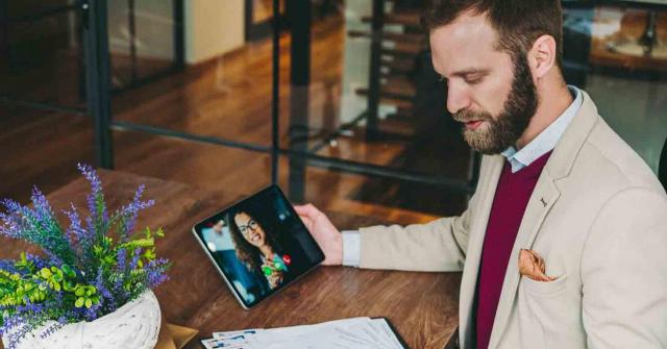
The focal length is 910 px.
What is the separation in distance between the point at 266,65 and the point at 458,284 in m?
2.08

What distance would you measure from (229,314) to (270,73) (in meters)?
2.20

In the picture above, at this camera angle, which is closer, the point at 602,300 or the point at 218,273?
the point at 602,300

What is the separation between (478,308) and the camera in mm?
1966

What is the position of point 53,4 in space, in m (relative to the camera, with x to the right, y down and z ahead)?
(-1.30, -0.79, 4.23)

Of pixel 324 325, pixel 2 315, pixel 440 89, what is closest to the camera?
pixel 2 315

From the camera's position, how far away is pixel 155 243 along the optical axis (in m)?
2.14

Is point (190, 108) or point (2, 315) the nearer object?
point (2, 315)

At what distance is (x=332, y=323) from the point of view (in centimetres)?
180

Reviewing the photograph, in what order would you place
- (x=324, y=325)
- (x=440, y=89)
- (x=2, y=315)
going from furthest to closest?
(x=440, y=89)
(x=324, y=325)
(x=2, y=315)

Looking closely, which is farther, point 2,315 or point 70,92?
point 70,92

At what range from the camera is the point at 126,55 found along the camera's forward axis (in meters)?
4.23

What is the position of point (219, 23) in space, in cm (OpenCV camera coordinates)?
(-51, -68, 407)

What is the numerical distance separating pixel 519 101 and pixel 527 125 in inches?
3.1

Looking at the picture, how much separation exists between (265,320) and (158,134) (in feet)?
8.49

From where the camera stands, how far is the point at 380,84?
3.84 m

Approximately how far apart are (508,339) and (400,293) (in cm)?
26

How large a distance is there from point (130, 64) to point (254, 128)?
2.31ft

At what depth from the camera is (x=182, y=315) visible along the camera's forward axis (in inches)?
71.6

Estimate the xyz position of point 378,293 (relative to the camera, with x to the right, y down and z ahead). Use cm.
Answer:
(10, 25, 195)

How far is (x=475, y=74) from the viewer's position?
179 centimetres

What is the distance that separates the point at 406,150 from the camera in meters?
3.89

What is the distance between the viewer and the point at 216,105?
4180 mm
